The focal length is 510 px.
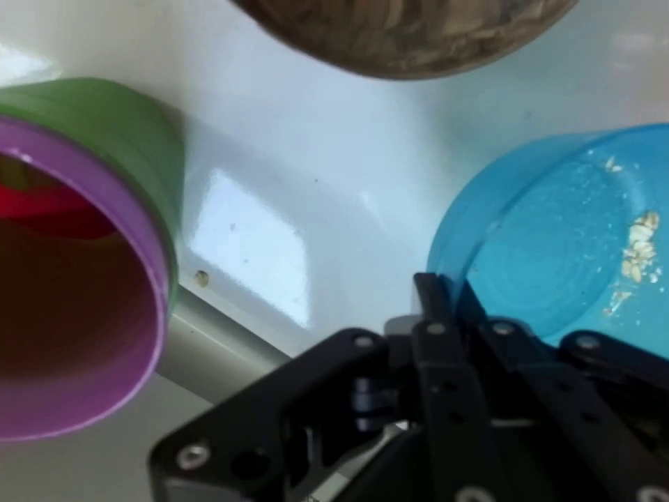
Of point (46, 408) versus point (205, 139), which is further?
point (205, 139)

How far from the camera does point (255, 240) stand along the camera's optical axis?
21.9 cm

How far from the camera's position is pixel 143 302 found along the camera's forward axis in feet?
0.489

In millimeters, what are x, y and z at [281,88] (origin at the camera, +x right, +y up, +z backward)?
(-20, 61, -192)

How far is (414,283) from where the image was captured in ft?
0.531

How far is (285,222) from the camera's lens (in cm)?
21.6

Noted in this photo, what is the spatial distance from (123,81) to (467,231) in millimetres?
132

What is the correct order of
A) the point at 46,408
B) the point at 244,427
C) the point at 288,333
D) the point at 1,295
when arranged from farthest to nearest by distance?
the point at 288,333
the point at 1,295
the point at 46,408
the point at 244,427

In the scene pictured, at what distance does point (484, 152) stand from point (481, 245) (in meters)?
0.085

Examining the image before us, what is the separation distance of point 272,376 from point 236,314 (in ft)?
0.432

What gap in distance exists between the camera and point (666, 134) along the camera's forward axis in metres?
0.155

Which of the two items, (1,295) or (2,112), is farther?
(1,295)

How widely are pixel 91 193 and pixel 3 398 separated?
68mm

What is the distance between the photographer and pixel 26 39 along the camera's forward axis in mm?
177

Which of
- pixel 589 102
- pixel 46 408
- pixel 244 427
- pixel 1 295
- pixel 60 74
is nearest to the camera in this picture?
pixel 244 427

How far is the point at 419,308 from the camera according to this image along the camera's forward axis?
0.494ft

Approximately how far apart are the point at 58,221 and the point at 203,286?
71 mm

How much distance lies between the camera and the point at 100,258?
18.1 cm

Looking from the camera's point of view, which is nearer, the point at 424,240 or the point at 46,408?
the point at 46,408

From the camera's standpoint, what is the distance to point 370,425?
4.84 inches

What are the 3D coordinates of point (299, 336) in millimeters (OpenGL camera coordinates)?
(-17, -41, -244)

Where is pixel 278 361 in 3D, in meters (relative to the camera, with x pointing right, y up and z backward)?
(-0.027, -0.054, -0.251)

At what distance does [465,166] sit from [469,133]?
0.047 ft
